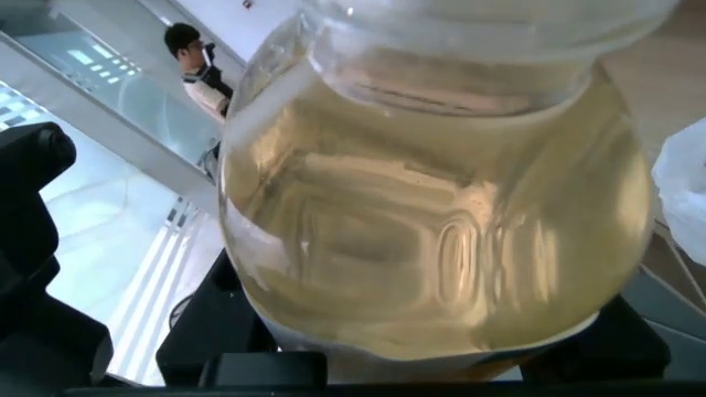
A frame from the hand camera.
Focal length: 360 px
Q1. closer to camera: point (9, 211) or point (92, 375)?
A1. point (9, 211)

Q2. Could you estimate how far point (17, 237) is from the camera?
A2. 6.9 in

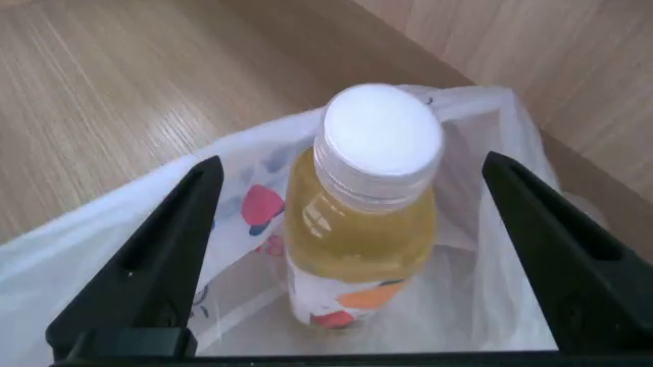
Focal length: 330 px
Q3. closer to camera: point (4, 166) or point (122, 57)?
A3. point (4, 166)

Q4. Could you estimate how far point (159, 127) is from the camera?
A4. 12.5 in

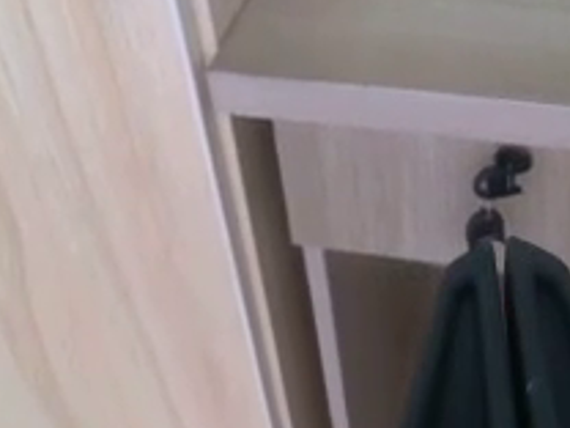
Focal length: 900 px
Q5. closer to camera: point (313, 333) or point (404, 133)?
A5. point (404, 133)

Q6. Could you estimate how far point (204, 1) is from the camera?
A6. 20.2 in

